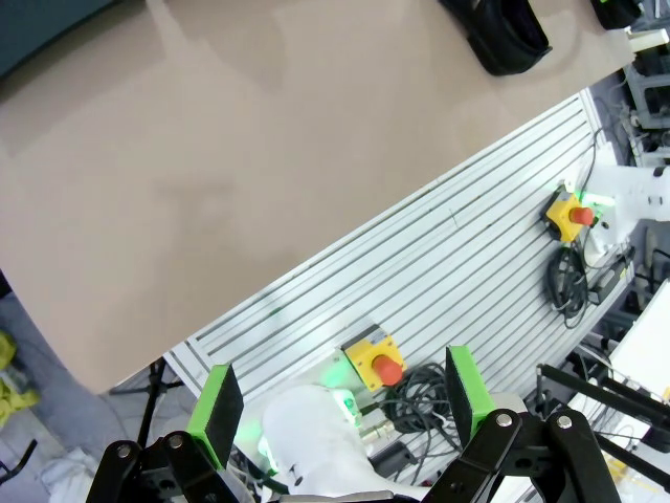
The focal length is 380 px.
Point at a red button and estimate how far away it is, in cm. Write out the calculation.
Position in the image: (389, 371)
Endpoints: (379, 356), (397, 382)
Size in pixels = √((397 - 379)² + (382 - 356)²) = 32 px
Physical size ≈ 4.9 cm
Distance = focal length · physical size / size in pixels = 380 · 4.9 / 32 = 58.2 cm
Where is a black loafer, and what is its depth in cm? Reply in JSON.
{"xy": [508, 41], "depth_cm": 39.4}
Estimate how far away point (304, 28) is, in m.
0.386
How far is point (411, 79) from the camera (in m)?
0.438
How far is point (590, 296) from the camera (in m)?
0.786
